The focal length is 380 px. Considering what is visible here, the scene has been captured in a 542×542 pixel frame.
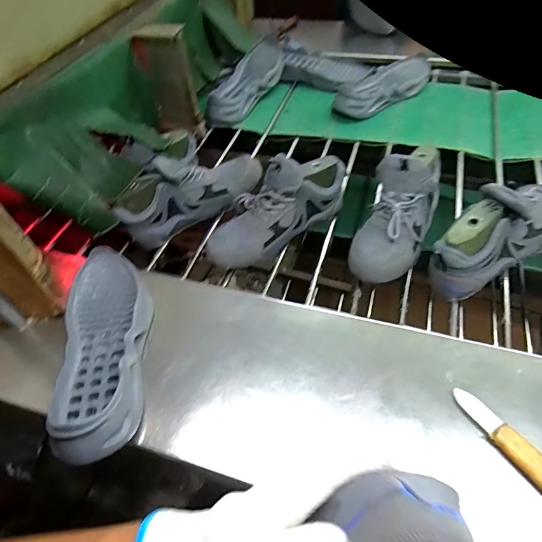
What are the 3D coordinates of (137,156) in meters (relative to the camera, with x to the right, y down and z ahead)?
(-0.236, -0.202, 0.680)

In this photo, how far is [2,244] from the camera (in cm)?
45.1

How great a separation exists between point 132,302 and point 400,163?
0.438m

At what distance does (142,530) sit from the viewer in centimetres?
28.5

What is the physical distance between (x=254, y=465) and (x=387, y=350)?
21.2 centimetres

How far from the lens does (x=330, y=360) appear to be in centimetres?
49.3

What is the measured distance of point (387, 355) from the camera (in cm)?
48.8

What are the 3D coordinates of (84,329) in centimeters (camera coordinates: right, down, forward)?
(-25.5, 8.0, 52.6)

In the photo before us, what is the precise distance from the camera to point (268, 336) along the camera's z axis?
1.716ft

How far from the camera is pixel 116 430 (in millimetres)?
418

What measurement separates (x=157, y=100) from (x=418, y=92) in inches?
24.35

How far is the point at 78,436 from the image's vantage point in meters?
0.397

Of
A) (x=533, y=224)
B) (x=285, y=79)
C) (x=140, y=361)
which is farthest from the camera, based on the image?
(x=285, y=79)

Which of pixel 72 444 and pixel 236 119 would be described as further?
pixel 236 119

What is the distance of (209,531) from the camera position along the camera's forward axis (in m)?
0.265

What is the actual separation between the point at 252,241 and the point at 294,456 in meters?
0.319

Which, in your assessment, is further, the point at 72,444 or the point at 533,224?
the point at 533,224

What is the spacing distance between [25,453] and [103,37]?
0.731 m

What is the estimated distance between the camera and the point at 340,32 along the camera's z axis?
1327 millimetres

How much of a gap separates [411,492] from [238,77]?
3.241 ft

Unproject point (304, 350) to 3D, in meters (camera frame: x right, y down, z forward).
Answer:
(0.044, 0.105, 0.505)

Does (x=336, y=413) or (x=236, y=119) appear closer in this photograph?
(x=336, y=413)

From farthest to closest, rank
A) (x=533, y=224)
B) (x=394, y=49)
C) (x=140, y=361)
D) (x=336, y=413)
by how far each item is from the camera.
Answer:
(x=394, y=49)
(x=533, y=224)
(x=140, y=361)
(x=336, y=413)
